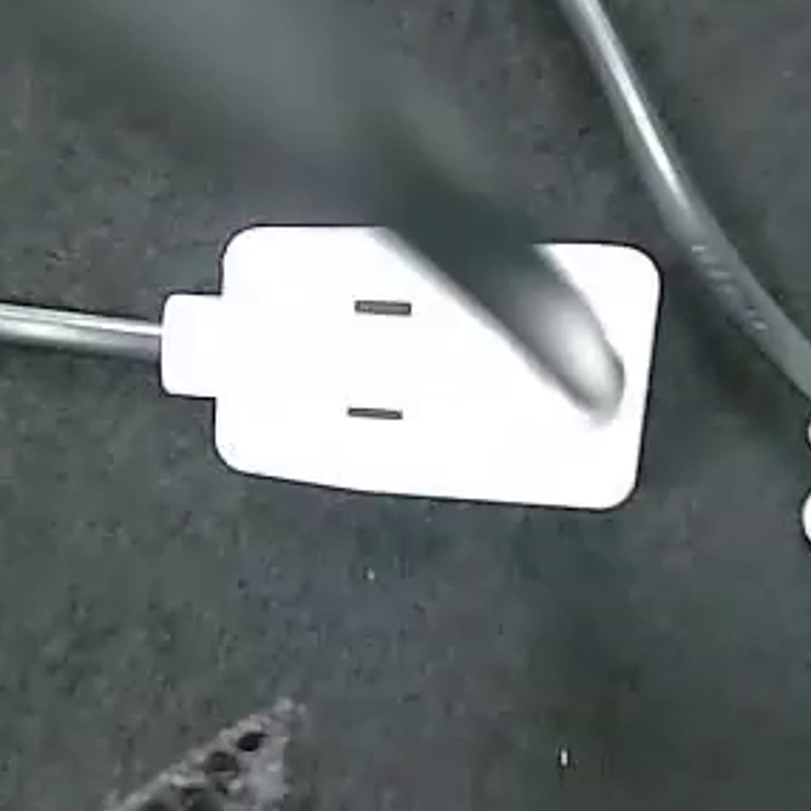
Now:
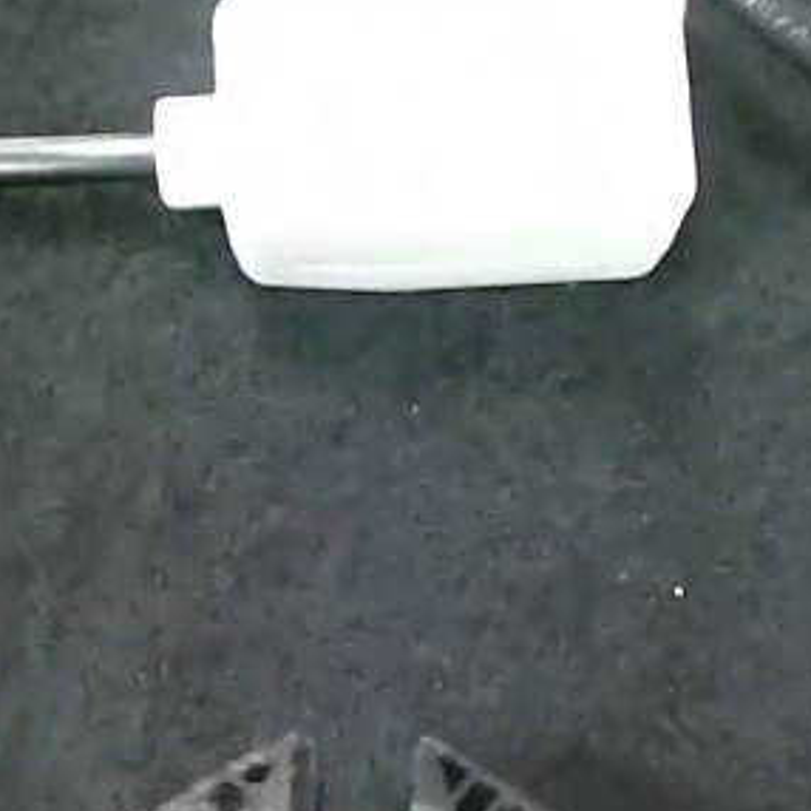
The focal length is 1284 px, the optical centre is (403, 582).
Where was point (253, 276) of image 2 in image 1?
[233, 465]
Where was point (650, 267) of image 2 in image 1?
[588, 503]
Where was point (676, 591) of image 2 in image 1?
[555, 766]
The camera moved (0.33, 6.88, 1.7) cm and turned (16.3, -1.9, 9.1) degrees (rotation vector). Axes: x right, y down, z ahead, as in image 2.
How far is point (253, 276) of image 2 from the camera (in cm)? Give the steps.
Match in image 1: (233, 465)
Lens distortion: small
With the camera's turn undone = (233, 465) rotated by (-16.3, 1.9, -9.1) degrees = (286, 858)
Disparity in y = 858 − 276 = 582 px
Pixels from centre = 858 − 582 = 276 px
Depth = (focal length × move down − pixels from centre × move ahead) / disparity = (1284 × 6.88 − 276 × 1.7) / 582 = (8833.92 − 469.2) / 582 = 8364.72 / 582 = 14.4 cm
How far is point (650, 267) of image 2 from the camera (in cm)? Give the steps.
Match in image 1: (588, 503)
Lens distortion: small
With the camera's turn undone = (588, 503) rotated by (-16.3, 1.9, -9.1) degrees = (650, 839)
Disparity in y = 839 − 267 = 572 px
Pixels from centre = 839 − 582 = 257 px
Depth = (focal length × move down − pixels from centre × move ahead) / disparity = (1284 × 6.88 − 257 × 1.7) / 572 = (8833.92 − 436.9) / 572 = 8397.02 / 572 = 14.7 cm
